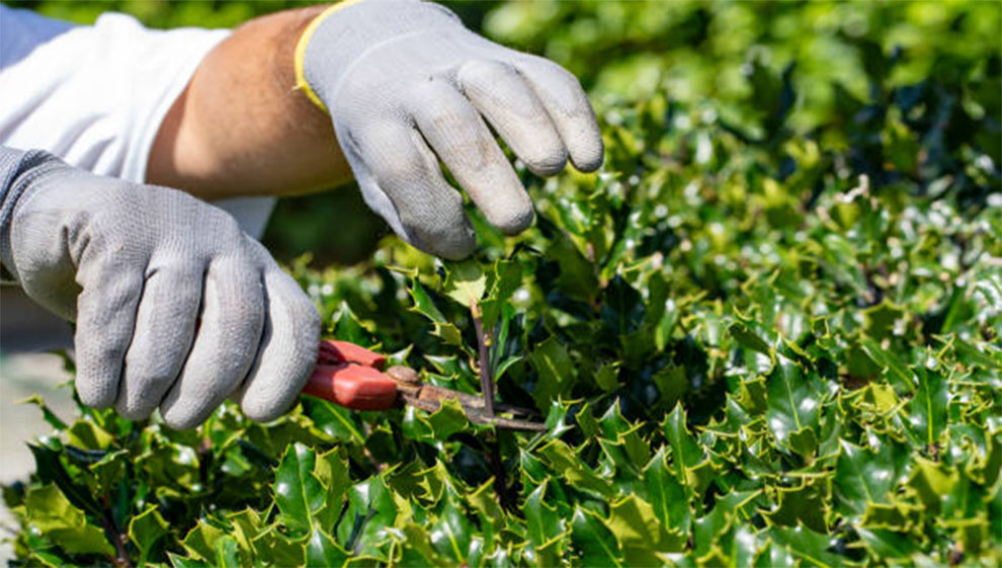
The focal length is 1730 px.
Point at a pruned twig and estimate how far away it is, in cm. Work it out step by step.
Position in the image: (484, 359)
Endpoints: (475, 301), (491, 415)
Apparent span = sqrt((491 - 475)**2 + (415 - 301)**2) = 115 px
Real span ~ 4.4 cm
Distance = focal length * real span / apparent span = 1730 * 4.4 / 115 = 66.2 cm
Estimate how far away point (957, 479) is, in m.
0.523
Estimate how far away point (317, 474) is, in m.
0.613
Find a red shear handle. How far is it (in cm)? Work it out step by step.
Position in the image: (352, 386)
Endpoints: (310, 379), (396, 394)
Apparent span = sqrt((396 - 310)**2 + (394 - 379)**2) = 87 px
Real span ~ 3.3 cm
Distance = focal length * real span / apparent span = 1730 * 3.3 / 87 = 65.6 cm
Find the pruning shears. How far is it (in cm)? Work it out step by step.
Position in the image: (394, 387)
Endpoints: (315, 367), (544, 425)
Apparent span = sqrt((544 - 315)**2 + (425 - 367)**2) = 236 px
Real span ~ 9.0 cm
Distance = focal length * real span / apparent span = 1730 * 9.0 / 236 = 66.0 cm
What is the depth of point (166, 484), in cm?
74.6
